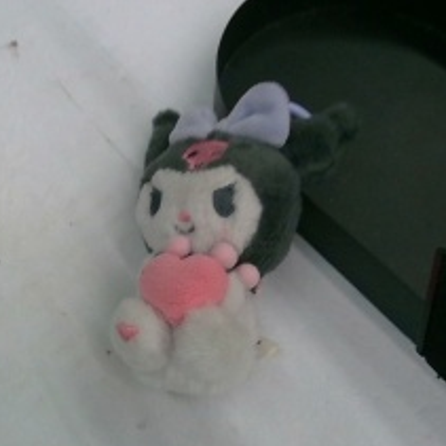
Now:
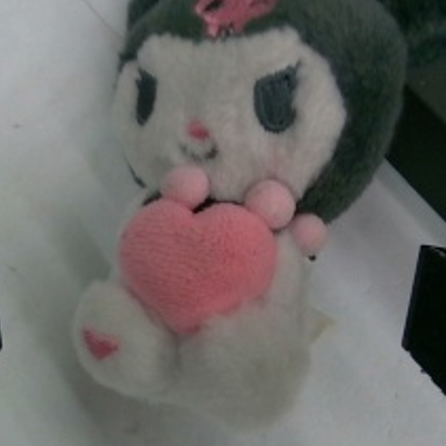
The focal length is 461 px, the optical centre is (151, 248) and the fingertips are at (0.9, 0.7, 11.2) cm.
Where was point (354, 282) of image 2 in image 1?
[292, 325]
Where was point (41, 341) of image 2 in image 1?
[80, 361]
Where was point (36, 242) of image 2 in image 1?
[81, 296]
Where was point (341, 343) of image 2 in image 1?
[287, 365]
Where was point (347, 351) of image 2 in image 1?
[291, 371]
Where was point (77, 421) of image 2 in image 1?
[103, 418]
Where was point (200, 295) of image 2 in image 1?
[184, 297]
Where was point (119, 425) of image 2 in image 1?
[133, 422]
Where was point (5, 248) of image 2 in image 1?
[60, 300]
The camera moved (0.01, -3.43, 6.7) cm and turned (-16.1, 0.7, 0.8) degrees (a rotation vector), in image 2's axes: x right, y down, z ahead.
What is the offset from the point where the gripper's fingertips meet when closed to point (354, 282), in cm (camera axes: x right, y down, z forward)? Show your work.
Match in image 1: (292, 325)
Lens distortion: small
Corrected for the turn = (292, 325) rotated by (16.1, -0.7, -0.8) degrees = (285, 193)
Shift in y = 193 − 282 = -89 px
Pixels from centre = 193 − 248 = -55 px
Depth = (focal length × move down − pixels from centre × move ahead) / shift = (461 × (-3.43) − (-55) × 6.7) / (-89) = (-1581.23 − (-368.5)) / (-89) = -1212.73 / (-89) = 13.6 cm
Right of the camera = (x − centre x) × depth / focal length = (354 − 151) × 13.6 / 461 = 6.0 cm
Down from the camera = (y − centre y) × depth / focal length = (282 − 248) × 13.6 / 461 = 1.0 cm
From the fingertips = (right, down, depth) − fingertips = (6.0, 1.0, 13.6) − (0.9, 0.7, 11.2) = (5.1, 0.3, 2.4) cm
Between the fingers? no
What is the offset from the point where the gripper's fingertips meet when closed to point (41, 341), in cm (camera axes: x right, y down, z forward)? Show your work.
Match in image 1: (80, 361)
Lens distortion: small
Corrected for the turn = (80, 361) rotated by (16.1, -0.7, -0.8) degrees = (77, 230)
Shift in y = 230 − 341 = -111 px
Pixels from centre = 230 − 248 = -18 px
Depth = (focal length × move down − pixels from centre × move ahead) / shift = (461 × (-3.43) − (-18) × 6.7) / (-111) = (-1581.23 − (-120.6)) / (-111) = -1460.63 / (-111) = 13.2 cm
Right of the camera = (x − centre x) × depth / focal length = (41 − 151) × 13.2 / 461 = -3.1 cm
Down from the camera = (y − centre y) × depth / focal length = (341 − 248) × 13.2 / 461 = 2.7 cm
From the fingertips = (right, down, depth) − fingertips = (-3.1, 2.7, 13.2) − (0.9, 0.7, 11.2) = (-4.0, 2.0, 2.0) cm
Between the fingers? no
